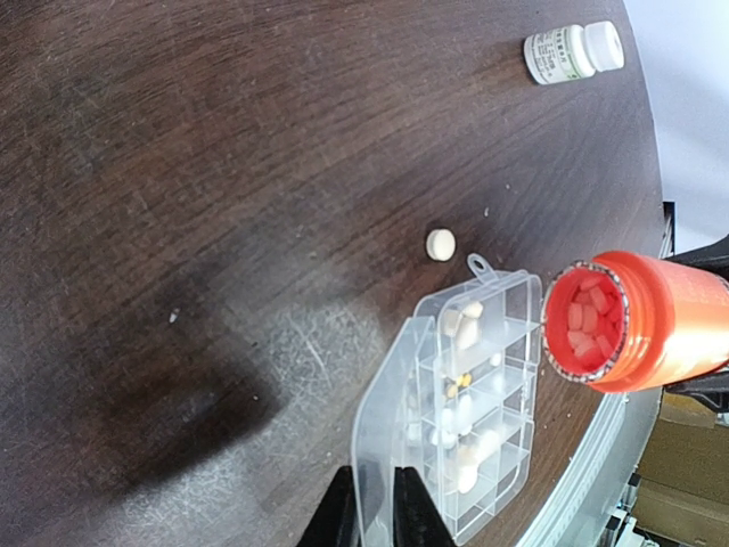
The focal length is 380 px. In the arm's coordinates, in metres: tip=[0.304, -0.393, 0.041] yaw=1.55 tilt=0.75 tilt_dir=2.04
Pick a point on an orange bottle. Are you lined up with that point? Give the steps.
Orange bottle: pixel (633, 321)
Where the gripper would land if it went straight down: (315, 438)
Offset right in the image ~ 0.066 m
Offset up in the image ~ 0.041 m
Image right, in the arm's axes = (cos(yaw), sin(yaw)) = (cos(1.55), sin(1.55)) = (0.021, 1.000)
Image up, in the arm's axes = (-sin(yaw), cos(yaw)) = (-1.000, 0.021)
Move = offset right * image right + offset up * image up = 0.066 * (0.021, 1.000) + 0.041 * (-1.000, 0.021) = (-0.040, 0.067) m
Goal = tip + move = (0.304, -0.393) + (-0.040, 0.067) = (0.264, -0.326) m
Distance to move = sqrt((-0.040)**2 + 0.067**2) = 0.078 m
Lined up (within 0.02 m)? 0.078 >= 0.02, so no
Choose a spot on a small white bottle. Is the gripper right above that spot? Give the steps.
Small white bottle: pixel (573, 51)
Where the gripper would land if it went straight down: (315, 438)
Offset right in the image ~ 0.123 m
Offset up in the image ~ 0.164 m
Image right, in the arm's axes = (cos(yaw), sin(yaw)) = (cos(1.55), sin(1.55)) = (0.021, 1.000)
Image up, in the arm's axes = (-sin(yaw), cos(yaw)) = (-1.000, 0.021)
Move = offset right * image right + offset up * image up = 0.123 * (0.021, 1.000) + 0.164 * (-1.000, 0.021) = (-0.161, 0.126) m
Goal = tip + move = (0.304, -0.393) + (-0.161, 0.126) = (0.143, -0.267) m
Distance to move = sqrt((-0.161)**2 + 0.126**2) = 0.204 m
Lined up (within 0.02 m)? 0.204 >= 0.02, so no
